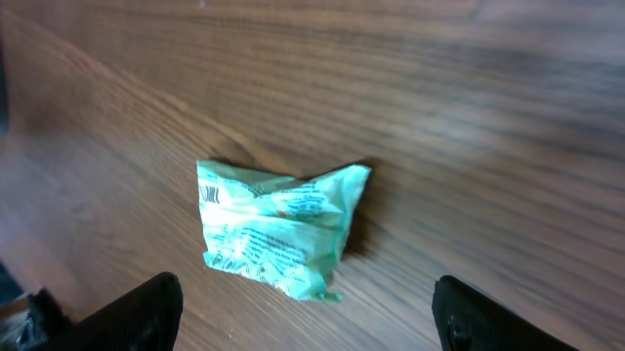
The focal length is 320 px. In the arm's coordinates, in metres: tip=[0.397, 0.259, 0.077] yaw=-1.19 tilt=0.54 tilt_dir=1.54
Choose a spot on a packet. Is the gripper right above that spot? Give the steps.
Packet: at (276, 217)
Where the gripper would land: (387, 210)
Offset right in the picture ≈ -0.050 m
Offset up in the picture ≈ -0.005 m
Picture right, in the arm's axes = (cos(yaw), sin(yaw)) = (cos(-1.19), sin(-1.19)) = (0.372, -0.928)
Picture up, in the arm's axes = (-sin(yaw), cos(yaw)) = (0.928, 0.372)
Move = offset right × picture right + offset up × picture up = -0.050 × (0.372, -0.928) + (-0.005) × (0.928, 0.372) = (-0.023, 0.045) m
Goal = tip + move = (0.397, 0.259) + (-0.023, 0.045) = (0.374, 0.304) m
Distance to move = √((-0.023)² + 0.045²) = 0.051 m
Lined up (within 0.02 m)? 0.051 ≥ 0.02, so no
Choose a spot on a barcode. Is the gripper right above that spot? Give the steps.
Barcode: at (209, 191)
Where the gripper would land: (387, 210)
Offset right in the picture ≈ -0.103 m
Offset up in the picture ≈ 0.001 m
Picture right, in the arm's axes = (cos(yaw), sin(yaw)) = (cos(-1.19), sin(-1.19)) = (0.372, -0.928)
Picture up, in the arm's axes = (-sin(yaw), cos(yaw)) = (0.928, 0.372)
Move = offset right × picture right + offset up × picture up = -0.103 × (0.372, -0.928) + 0.001 × (0.928, 0.372) = (-0.037, 0.096) m
Goal = tip + move = (0.397, 0.259) + (-0.037, 0.096) = (0.360, 0.355) m
Distance to move = √((-0.037)² + 0.096²) = 0.103 m
Lined up (within 0.02 m)? 0.103 ≥ 0.02, so no
